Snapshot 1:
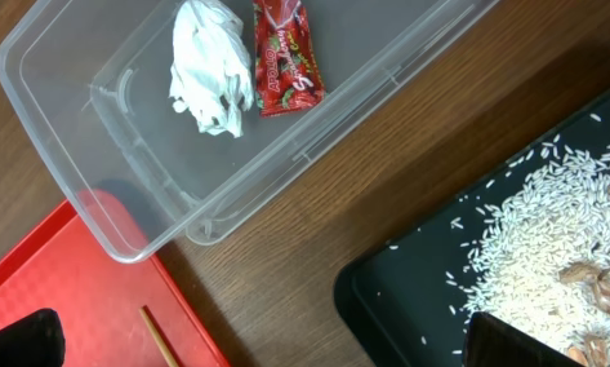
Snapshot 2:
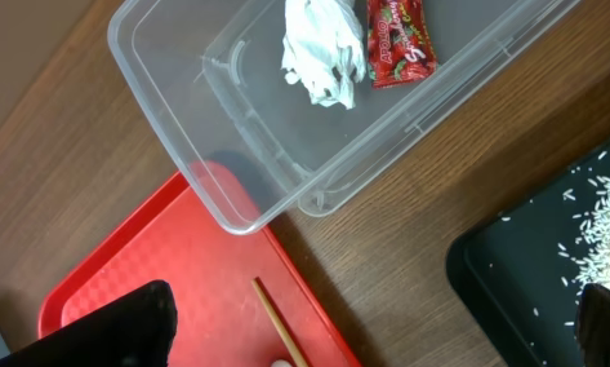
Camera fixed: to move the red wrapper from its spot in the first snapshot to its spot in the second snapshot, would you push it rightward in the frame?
Yes.
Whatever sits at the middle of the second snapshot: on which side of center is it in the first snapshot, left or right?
Left.
